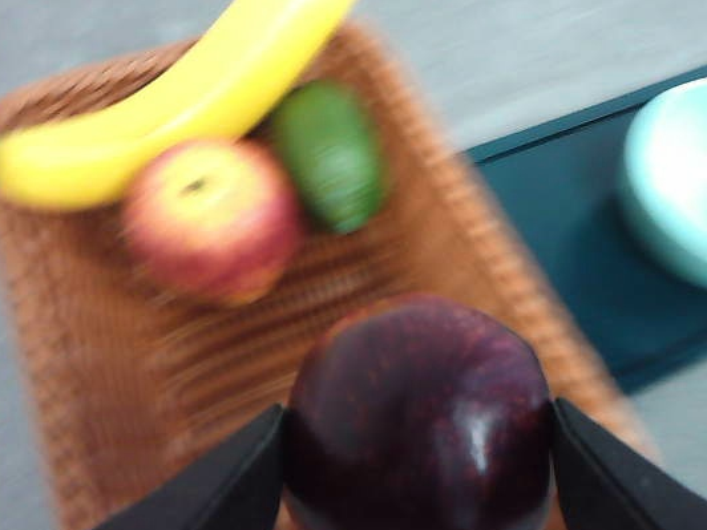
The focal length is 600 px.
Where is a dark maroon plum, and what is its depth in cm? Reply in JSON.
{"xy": [417, 476], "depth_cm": 10.1}
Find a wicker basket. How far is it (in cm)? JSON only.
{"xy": [142, 376], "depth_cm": 27.1}
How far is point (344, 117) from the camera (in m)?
0.29
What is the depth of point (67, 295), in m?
0.26
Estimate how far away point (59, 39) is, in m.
0.39
